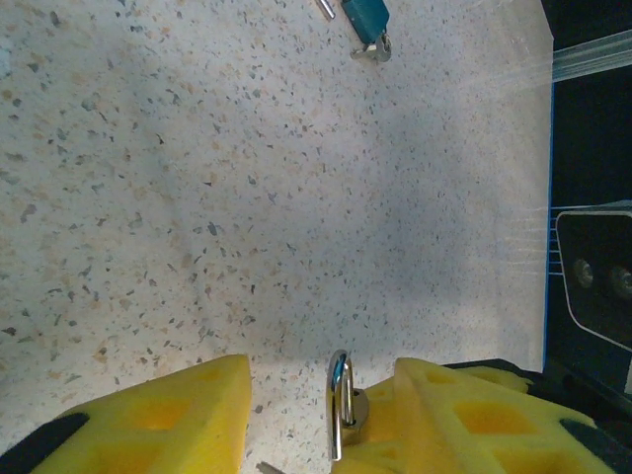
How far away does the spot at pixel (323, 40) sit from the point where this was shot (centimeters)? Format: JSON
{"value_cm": 18.4}
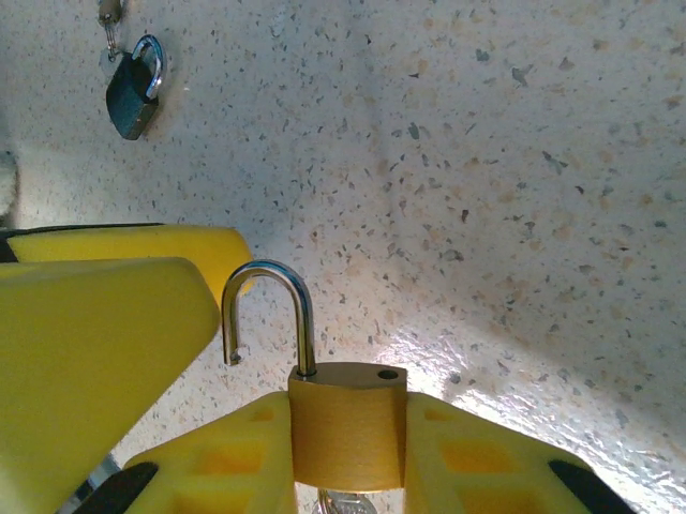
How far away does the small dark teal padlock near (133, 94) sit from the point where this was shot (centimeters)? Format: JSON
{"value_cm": 20.0}
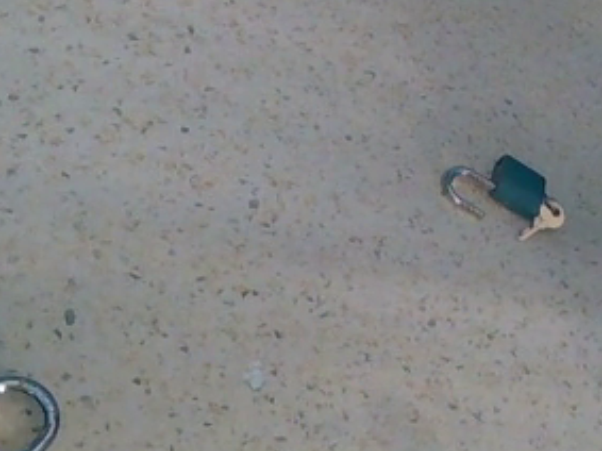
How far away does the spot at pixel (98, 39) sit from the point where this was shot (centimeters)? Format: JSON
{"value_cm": 33.5}
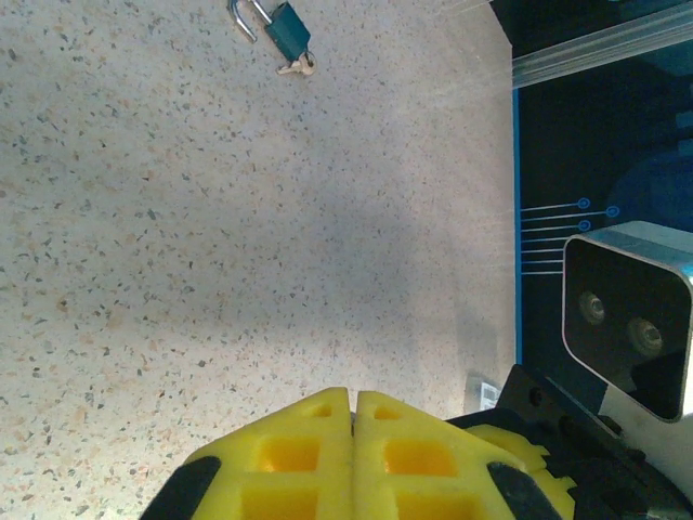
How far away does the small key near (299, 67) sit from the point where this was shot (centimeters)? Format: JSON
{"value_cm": 26.8}
